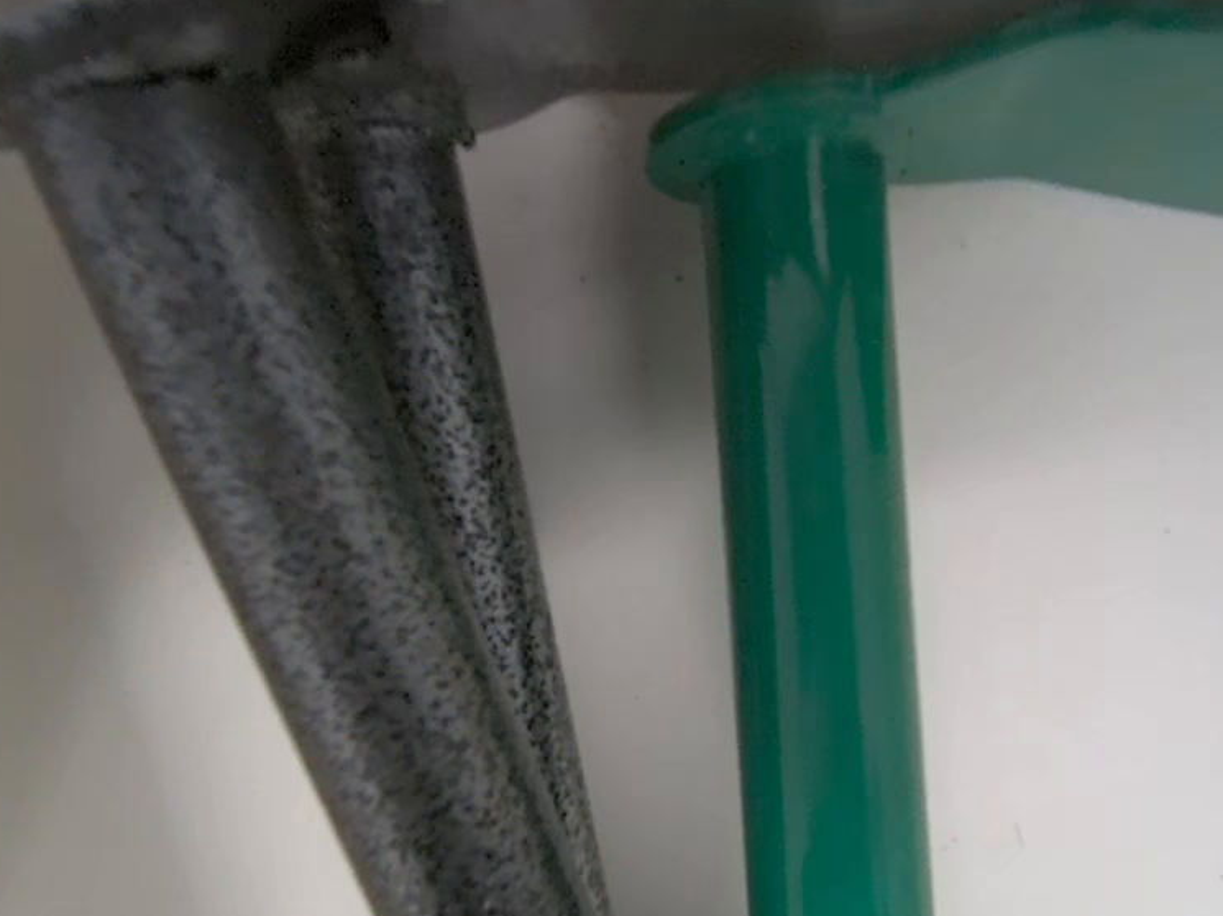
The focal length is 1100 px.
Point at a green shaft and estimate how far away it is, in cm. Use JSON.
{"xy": [803, 330], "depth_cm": 11.6}
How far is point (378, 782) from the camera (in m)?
0.106
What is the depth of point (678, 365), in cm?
14.7
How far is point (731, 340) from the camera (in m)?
0.119
